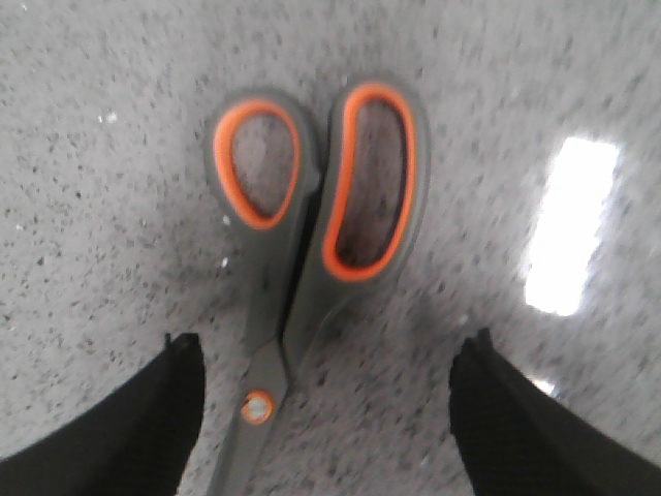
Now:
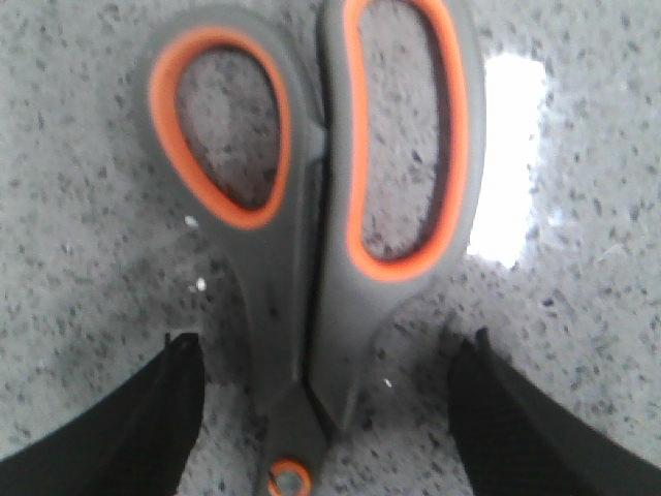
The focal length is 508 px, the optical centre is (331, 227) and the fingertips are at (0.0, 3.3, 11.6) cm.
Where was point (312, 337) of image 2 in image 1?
[289, 308]
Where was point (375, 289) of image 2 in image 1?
[336, 283]
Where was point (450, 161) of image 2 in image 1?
[401, 207]
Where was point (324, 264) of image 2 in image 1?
[306, 260]
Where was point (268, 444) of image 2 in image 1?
[247, 379]
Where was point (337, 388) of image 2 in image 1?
[299, 346]
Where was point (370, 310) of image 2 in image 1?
[331, 296]
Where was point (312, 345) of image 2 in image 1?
[288, 314]
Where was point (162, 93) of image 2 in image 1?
[223, 135]
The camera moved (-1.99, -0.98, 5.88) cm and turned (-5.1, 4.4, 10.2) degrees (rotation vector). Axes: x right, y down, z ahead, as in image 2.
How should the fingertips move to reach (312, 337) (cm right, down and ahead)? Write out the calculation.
Match in image 1: (289, 308)
Lens distortion: small
Without the rotation = (289, 308) rotated by (5.1, -4.4, -10.2) degrees = (261, 272)
Disparity in y = 272 - 337 = -65 px
Pixels from centre = 272 - 227 = 45 px
Depth = (focal length * move down - pixels from centre * move ahead) / disparity = (508 * (-0.98) - 45 * 5.88) / (-65) = (-497.84 - 264.6) / (-65) = -762.44 / (-65) = 11.7 cm
Right of the camera = (x - centre x) * depth / focal length = (312 - 331) * 11.7 / 508 = -0.4 cm
Down from the camera = (y - centre y) * depth / focal length = (337 - 227) * 11.7 / 508 = 2.5 cm
Offset = (right, down, depth) - fingertips = (-0.4, 2.5, 11.7) - (0.0, 3.3, 11.6) = (-0.4, -0.8, 0.1) cm
Between the fingers? yes
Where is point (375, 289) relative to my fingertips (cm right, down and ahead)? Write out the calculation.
Match in image 1: (336, 283)
Lens distortion: small
Without the rotation = (336, 283) rotated by (5.1, -4.4, -10.2) degrees = (303, 240)
Disparity in x = 303 - 375 = -72 px
Pixels from centre = 303 - 331 = -28 px
Depth = (focal length * move right - pixels from centre * move ahead) / disparity = (508 * (-1.99) - (-28) * 5.88) / (-72) = (-1010.92 - (-164.64)) / (-72) = -846.28 / (-72) = 11.8 cm
Right of the camera = (x - centre x) * depth / focal length = (375 - 331) * 11.8 / 508 = 1.0 cm
Down from the camera = (y - centre y) * depth / focal length = (289 - 227) * 11.8 / 508 = 1.4 cm
Offset = (right, down, depth) - fingertips = (1.0, 1.4, 11.8) - (0.0, 3.3, 11.6) = (1.0, -1.9, 0.2) cm
Between the fingers? maybe
